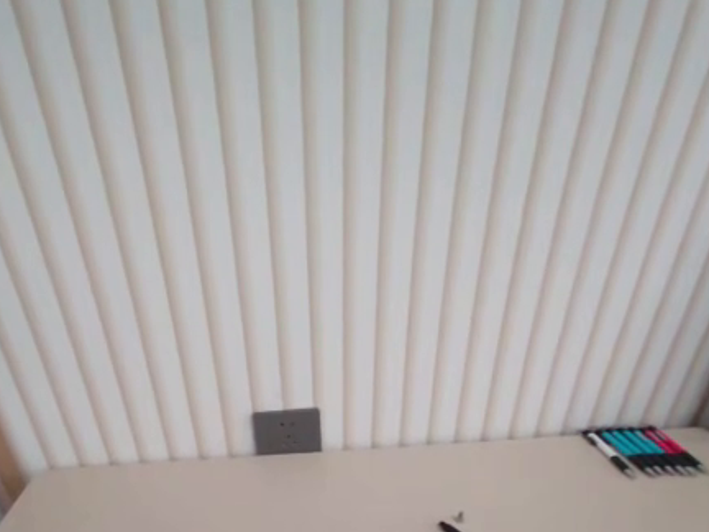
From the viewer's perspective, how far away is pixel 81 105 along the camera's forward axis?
508 mm

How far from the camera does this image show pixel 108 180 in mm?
526

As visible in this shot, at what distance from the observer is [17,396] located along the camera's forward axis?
55.4cm

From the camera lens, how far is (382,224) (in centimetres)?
60.0

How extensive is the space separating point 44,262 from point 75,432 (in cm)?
28.0

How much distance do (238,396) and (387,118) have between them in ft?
1.391

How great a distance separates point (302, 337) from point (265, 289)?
86 mm

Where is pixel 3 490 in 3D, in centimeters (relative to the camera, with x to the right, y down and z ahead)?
(-47.2, 38.7, 57.3)

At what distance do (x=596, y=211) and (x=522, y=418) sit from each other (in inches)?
13.94

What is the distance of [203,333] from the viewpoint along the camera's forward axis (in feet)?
1.911

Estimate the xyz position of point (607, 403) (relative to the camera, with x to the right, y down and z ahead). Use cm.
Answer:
(35.7, 25.7, 74.0)

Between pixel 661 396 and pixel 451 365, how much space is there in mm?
335

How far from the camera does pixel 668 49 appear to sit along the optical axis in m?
0.621

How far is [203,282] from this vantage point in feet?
1.871

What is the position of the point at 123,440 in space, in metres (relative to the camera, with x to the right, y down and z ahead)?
(-0.295, 0.289, 0.590)

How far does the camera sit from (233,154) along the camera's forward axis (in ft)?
1.807

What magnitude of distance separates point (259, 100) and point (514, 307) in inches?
15.98

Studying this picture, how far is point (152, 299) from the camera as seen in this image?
562 mm
